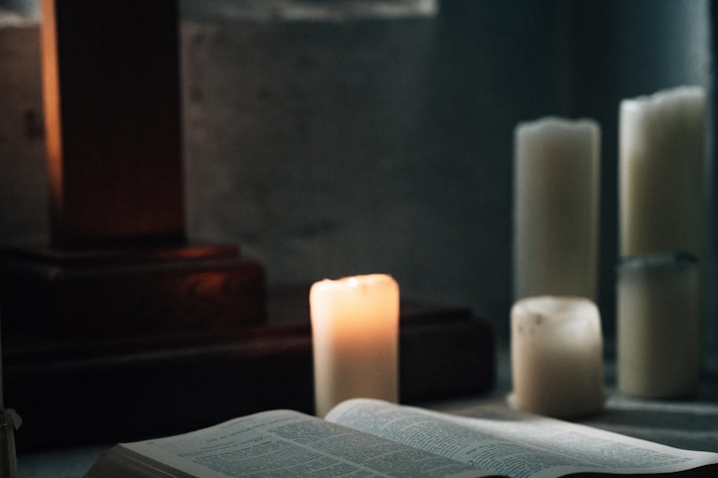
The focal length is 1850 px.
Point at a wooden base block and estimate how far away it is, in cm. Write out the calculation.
Position in the image: (131, 290)
Edges: (1, 292), (264, 290)
Span in the image = √((264 - 1)² + (292 - 290)²) = 263 px
True span ≈ 20.1 cm
Distance from the camera = focal length · true span / span in the image = 1850 · 20.1 / 263 = 141.4 cm
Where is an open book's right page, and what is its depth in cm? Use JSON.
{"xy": [553, 455], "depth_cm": 113.6}
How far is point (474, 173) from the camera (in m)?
1.865
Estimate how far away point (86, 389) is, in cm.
133.5
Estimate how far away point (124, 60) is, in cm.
144.5
